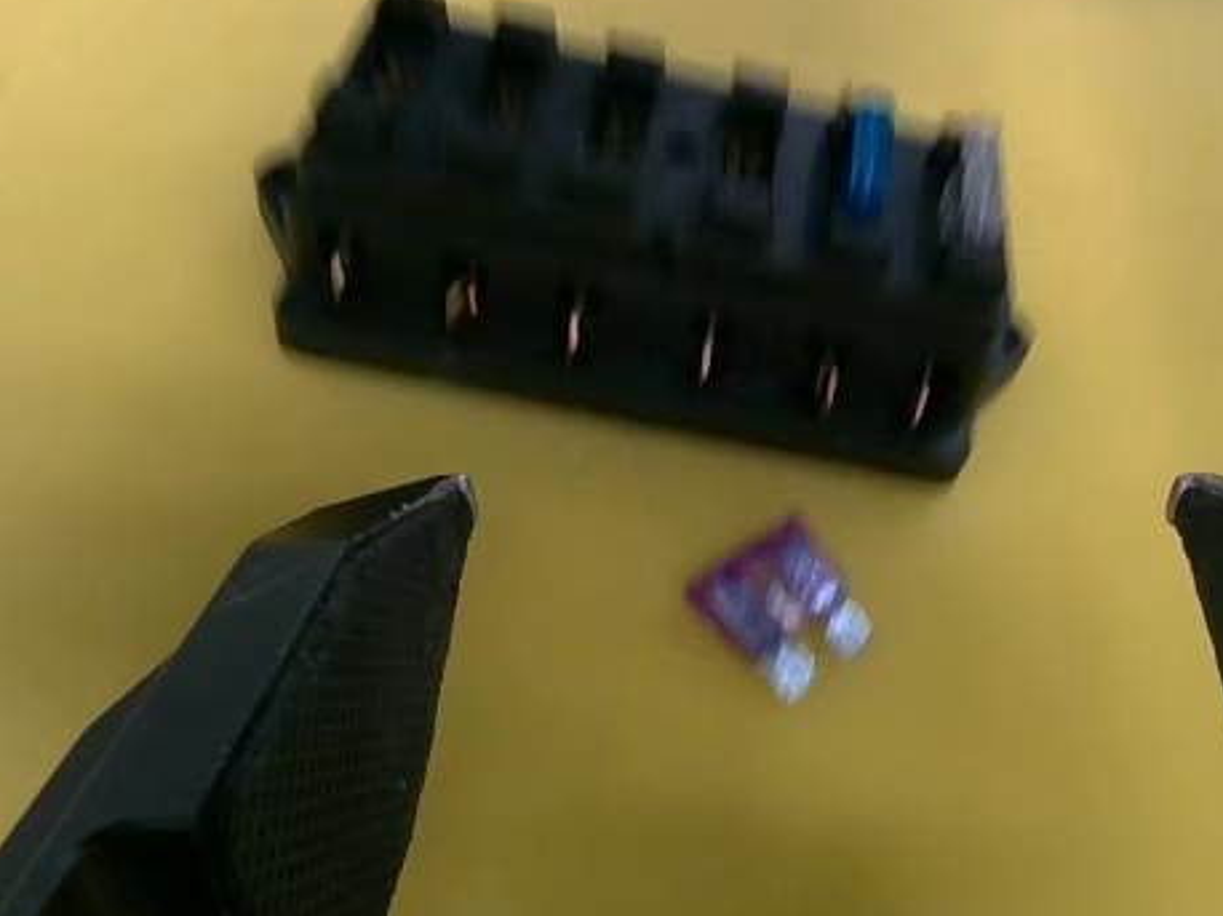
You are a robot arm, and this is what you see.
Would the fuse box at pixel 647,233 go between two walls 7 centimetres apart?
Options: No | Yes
Yes

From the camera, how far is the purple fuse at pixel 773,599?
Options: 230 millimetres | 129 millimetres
129 millimetres

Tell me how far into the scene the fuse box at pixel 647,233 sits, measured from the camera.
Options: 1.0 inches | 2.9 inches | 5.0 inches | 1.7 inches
5.0 inches

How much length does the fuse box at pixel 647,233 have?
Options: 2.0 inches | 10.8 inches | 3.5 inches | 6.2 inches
3.5 inches

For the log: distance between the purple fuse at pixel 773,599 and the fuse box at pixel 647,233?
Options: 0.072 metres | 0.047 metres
0.047 metres

